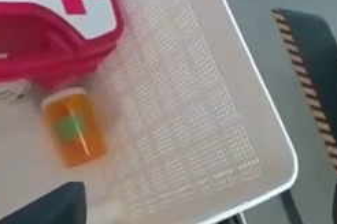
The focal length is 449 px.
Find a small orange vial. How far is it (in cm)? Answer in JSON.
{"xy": [70, 126], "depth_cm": 37.8}
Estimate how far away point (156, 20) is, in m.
0.353
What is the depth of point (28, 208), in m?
0.089
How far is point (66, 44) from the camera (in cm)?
33.5
